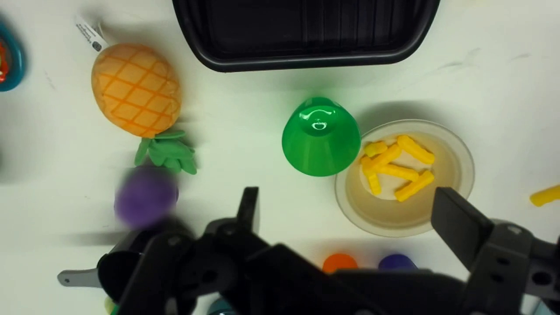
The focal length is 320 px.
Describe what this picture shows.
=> A black gripper hovers over a white surface with a plush pineapple, a shiny green object, a black tray, a pale dish of yellow pieces and several other colourful items.
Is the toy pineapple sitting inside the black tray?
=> No, it isn't.
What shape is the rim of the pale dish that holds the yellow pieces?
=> Round
Wider than 0.2 metres? I mean the cup at (321, 142).
=> no
